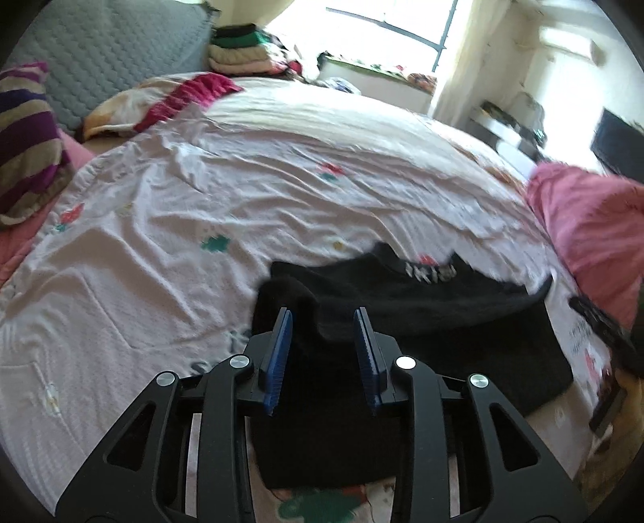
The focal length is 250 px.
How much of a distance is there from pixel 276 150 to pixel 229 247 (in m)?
0.29

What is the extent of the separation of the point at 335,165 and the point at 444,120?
8.975ft

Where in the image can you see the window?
[402, 31]

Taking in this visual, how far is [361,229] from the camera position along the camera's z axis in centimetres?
35.7

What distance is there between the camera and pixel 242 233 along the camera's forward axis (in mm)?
292

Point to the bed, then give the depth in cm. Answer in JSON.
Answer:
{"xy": [169, 225], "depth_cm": 27.8}

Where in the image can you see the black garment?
(423,305)

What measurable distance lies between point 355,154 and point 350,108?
2.125 ft

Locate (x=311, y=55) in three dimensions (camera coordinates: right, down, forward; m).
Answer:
(-0.098, -1.939, 1.808)

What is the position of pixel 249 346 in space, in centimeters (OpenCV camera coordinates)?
(-2.8, 3.4, 8.8)

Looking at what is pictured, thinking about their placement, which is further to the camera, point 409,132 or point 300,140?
point 409,132

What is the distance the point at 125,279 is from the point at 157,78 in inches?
32.76

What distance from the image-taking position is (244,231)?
0.29 m

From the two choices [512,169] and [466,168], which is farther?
[512,169]

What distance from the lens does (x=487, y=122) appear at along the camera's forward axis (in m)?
2.10

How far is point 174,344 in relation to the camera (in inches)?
7.28

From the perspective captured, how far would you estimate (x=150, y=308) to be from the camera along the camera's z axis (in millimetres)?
201

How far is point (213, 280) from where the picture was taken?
0.803 feet

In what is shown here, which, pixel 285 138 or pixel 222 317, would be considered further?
pixel 285 138

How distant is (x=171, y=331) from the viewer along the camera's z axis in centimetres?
19.3
